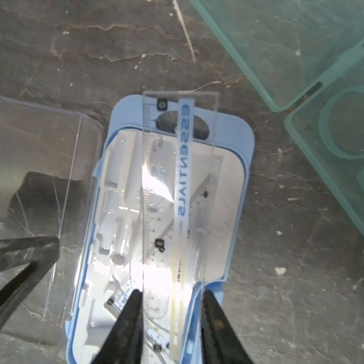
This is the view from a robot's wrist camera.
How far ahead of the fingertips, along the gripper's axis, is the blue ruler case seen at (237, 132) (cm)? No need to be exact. 8 centimeters along the approach axis.
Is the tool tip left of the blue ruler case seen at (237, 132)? Yes
